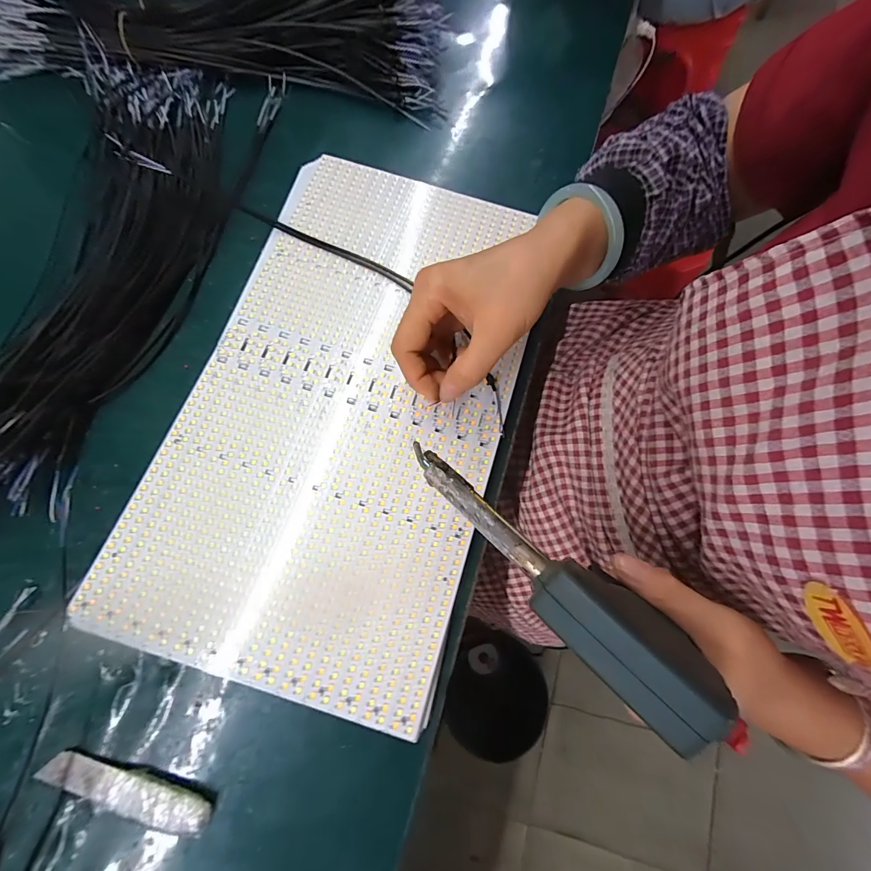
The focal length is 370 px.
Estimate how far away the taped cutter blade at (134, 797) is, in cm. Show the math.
Edge pixels: (50, 759), (207, 824)
True size ≈ 10.2 cm
Size in pixels = sqrt((207 - 50)^2 + (824 - 759)^2) = 170 px
Distance = focal length * true size / size in pixels = 370 * 10.2 / 170 = 22.2 cm
